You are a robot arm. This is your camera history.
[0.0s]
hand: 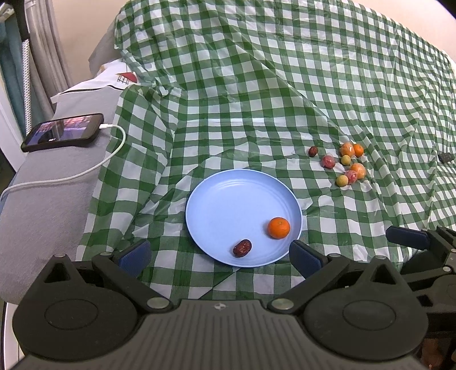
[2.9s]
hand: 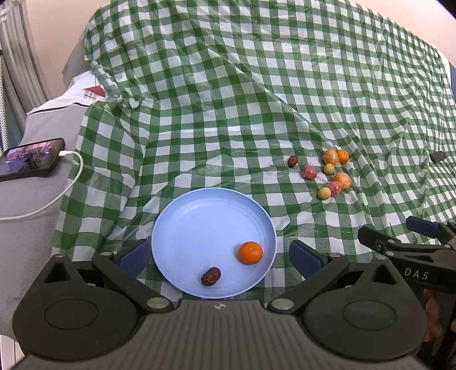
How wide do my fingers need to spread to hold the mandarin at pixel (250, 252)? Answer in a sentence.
The mandarin at pixel (250, 252) has a width of 0.038 m.
